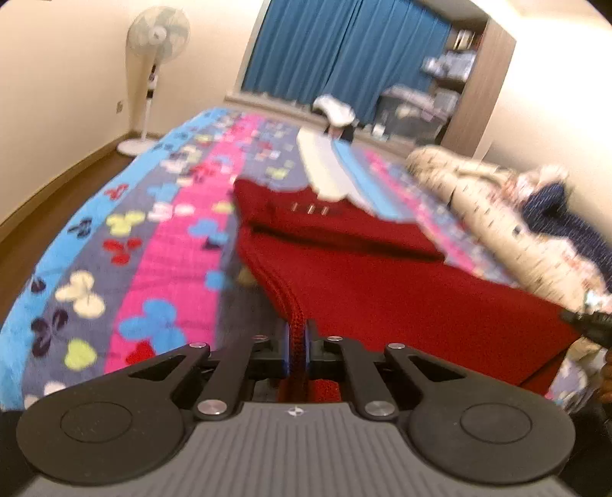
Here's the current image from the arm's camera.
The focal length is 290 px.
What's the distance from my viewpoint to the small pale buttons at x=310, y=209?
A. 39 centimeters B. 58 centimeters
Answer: B.
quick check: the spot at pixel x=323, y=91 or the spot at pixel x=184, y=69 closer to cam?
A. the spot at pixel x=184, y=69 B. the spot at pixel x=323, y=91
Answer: A.
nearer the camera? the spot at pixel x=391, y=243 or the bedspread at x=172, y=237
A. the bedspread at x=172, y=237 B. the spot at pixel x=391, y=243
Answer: A.
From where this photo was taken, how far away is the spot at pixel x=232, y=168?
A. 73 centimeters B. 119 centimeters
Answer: A.
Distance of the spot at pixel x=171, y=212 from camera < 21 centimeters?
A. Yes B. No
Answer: B.
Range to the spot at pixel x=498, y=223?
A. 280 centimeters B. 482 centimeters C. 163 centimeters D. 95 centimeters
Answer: D.
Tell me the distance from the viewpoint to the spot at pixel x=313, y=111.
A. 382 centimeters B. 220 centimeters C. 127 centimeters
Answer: B.
